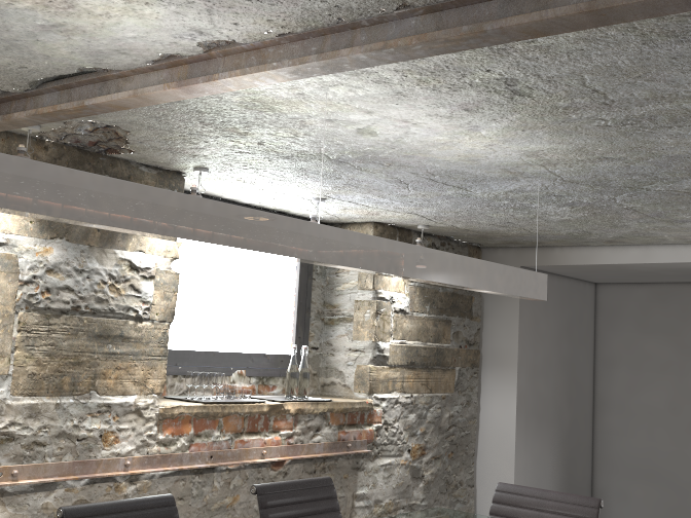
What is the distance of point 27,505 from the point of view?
3621 millimetres

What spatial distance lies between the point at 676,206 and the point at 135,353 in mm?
2651

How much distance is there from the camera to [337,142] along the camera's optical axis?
344cm

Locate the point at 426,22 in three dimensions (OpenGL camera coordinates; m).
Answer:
(0.18, 0.53, -2.03)

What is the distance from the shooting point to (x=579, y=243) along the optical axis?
610 cm

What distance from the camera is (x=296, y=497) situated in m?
3.69

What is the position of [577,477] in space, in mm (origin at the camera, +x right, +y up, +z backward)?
(1782, -1680, -7204)

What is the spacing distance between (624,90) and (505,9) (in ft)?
2.66

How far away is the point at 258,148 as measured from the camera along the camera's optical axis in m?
3.62

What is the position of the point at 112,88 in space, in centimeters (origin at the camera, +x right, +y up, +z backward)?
(-70, 51, -269)

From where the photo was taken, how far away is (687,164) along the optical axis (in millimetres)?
3522

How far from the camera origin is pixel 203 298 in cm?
494

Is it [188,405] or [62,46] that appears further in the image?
[188,405]

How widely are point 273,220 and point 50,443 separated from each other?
1771 mm

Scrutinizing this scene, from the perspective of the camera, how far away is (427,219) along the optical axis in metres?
5.38

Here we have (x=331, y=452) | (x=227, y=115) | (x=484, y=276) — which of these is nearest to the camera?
(x=227, y=115)

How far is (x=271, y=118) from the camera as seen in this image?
10.3 feet

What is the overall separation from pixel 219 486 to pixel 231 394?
0.47 m

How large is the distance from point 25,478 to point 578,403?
4798 mm

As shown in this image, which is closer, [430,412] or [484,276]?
[484,276]

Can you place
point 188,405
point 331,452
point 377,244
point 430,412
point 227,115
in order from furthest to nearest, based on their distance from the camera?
1. point 430,412
2. point 331,452
3. point 188,405
4. point 227,115
5. point 377,244

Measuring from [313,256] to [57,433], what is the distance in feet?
5.52

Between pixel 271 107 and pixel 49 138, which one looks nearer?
pixel 271 107
